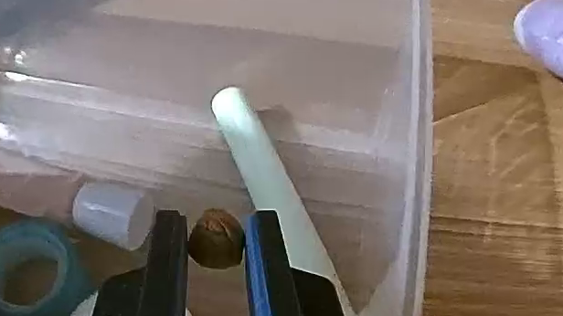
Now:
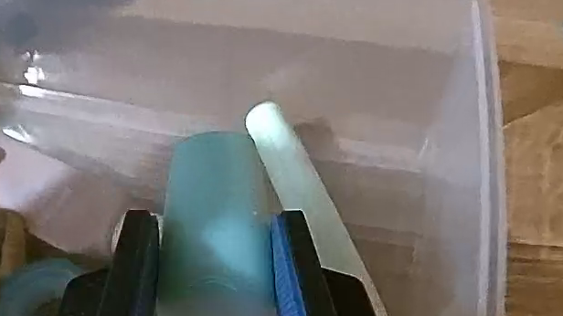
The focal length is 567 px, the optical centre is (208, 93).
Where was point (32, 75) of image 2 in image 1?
[18, 63]
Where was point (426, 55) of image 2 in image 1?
[375, 43]
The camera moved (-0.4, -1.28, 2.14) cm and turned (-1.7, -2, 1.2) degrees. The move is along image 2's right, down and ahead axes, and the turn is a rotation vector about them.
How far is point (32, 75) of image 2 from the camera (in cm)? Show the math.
Match in image 1: (18, 63)
Lens distortion: too large to triangulate
Depth by eye: about 24.9 cm
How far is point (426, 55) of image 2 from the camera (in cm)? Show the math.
Match in image 1: (375, 43)
Lens distortion: too large to triangulate
Depth by eye: about 17.7 cm
